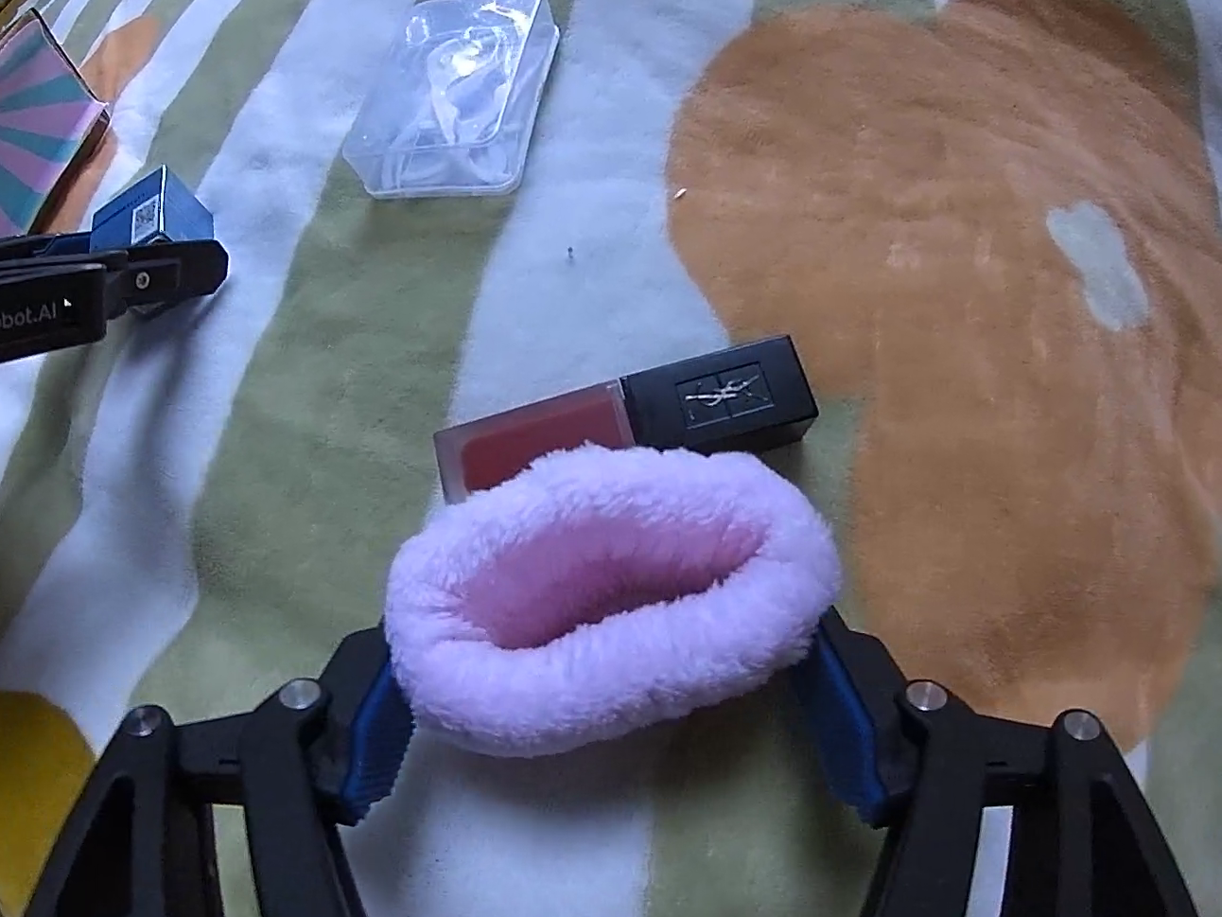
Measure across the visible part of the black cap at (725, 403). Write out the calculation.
Real size ≈ 3.8 cm
Opposite edges: (633, 428), (807, 383)
Size in pixels = sqrt((807 - 633)^2 + (428 - 383)^2) = 180 px
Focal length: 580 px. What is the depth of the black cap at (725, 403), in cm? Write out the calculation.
Depth = focal length * real size / size in pixels = 580 * 3.8 / 180 = 12.2 cm
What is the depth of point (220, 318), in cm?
15.5
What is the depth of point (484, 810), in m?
0.098
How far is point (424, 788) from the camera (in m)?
0.103
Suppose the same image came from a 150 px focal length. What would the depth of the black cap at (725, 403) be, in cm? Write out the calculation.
Depth = focal length * real size / size in pixels = 150 * 3.8 / 180 = 3.2 cm
